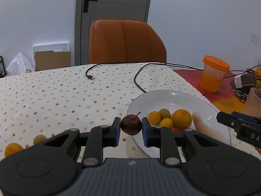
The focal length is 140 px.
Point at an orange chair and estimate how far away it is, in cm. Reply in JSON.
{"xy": [125, 41], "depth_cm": 68.2}
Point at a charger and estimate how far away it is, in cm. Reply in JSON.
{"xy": [243, 79], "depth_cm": 46.5}
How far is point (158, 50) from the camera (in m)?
0.749
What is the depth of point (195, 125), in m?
0.263
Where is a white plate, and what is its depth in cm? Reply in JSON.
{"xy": [174, 99], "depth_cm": 31.0}
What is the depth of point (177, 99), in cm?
31.1
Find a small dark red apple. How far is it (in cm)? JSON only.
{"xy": [131, 124], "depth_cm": 13.2}
